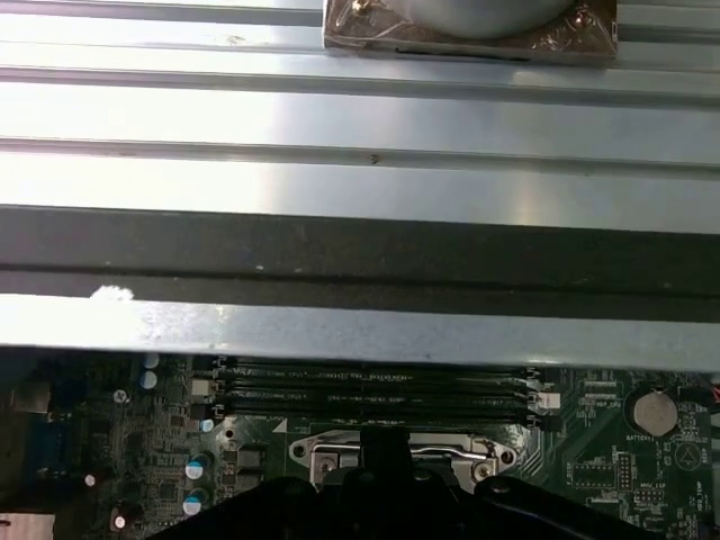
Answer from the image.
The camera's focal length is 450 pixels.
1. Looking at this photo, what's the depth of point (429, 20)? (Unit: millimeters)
230mm, roughly.
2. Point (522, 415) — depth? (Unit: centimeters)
Estimated at 20.0cm.
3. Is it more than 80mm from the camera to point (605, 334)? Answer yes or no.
no
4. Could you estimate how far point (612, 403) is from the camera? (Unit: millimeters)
Looks like 205mm.
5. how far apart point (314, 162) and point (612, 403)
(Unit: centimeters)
Looks like 18.9cm.
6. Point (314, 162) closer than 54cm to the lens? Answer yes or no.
yes
